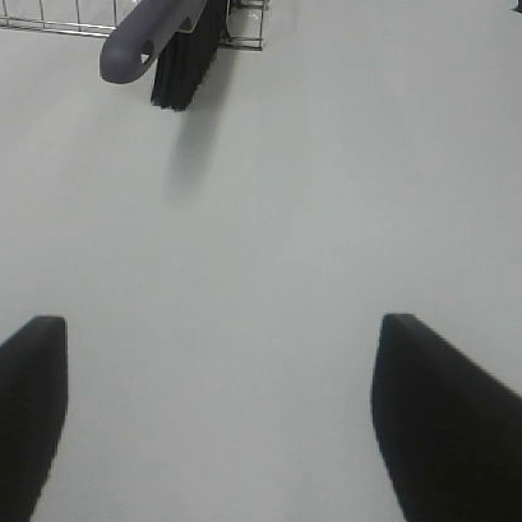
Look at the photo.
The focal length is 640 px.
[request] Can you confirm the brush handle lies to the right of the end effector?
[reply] No
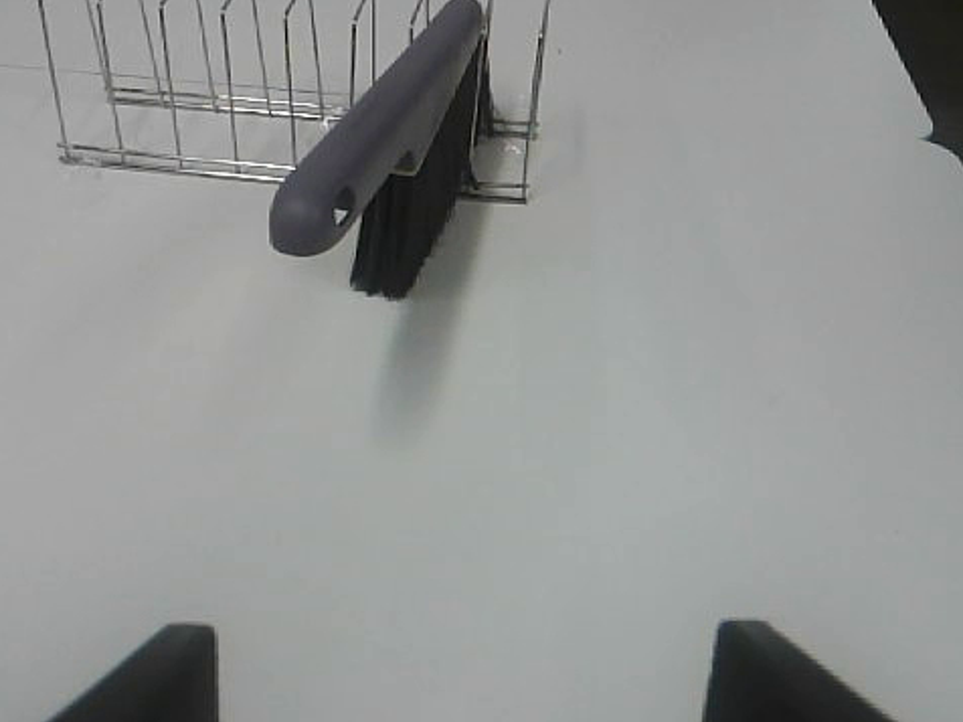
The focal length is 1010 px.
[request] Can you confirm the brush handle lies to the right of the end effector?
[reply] No
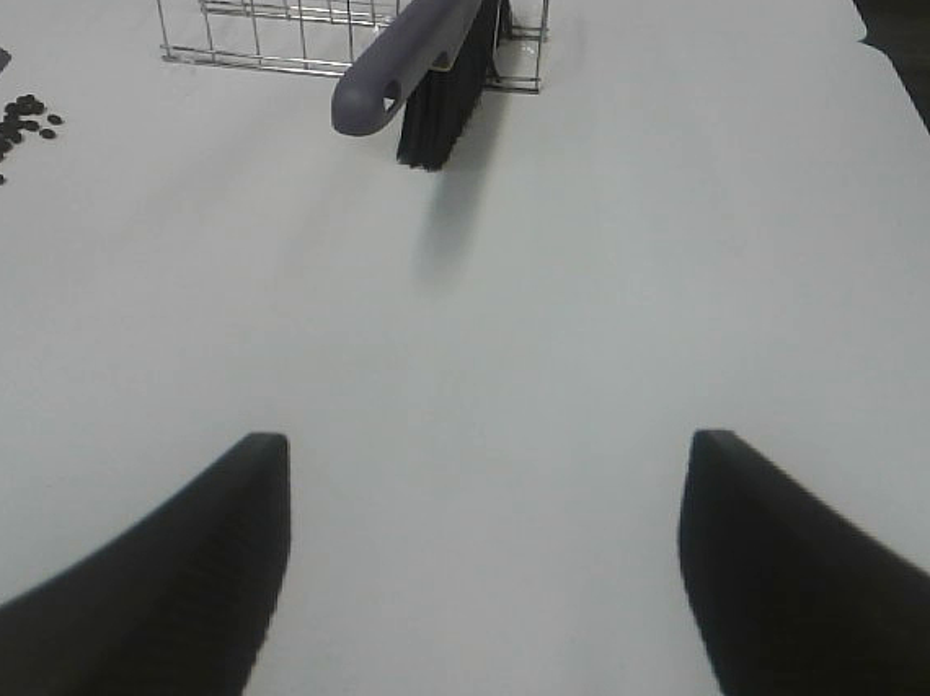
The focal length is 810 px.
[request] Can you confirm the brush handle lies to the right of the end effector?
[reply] No
